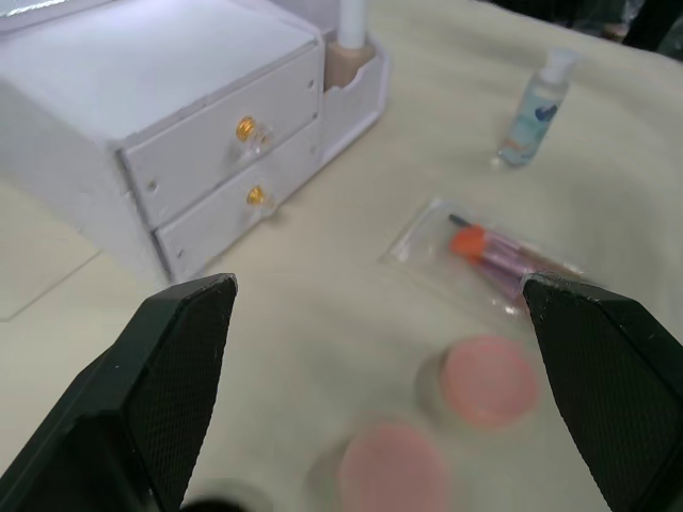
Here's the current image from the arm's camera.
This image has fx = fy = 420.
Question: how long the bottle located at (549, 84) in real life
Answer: about 11.0 centimetres

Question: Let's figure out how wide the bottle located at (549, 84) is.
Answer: about 3.1 centimetres

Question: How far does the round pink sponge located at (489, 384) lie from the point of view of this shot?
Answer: about 25.4 centimetres

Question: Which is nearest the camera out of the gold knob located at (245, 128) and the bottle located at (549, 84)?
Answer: the gold knob

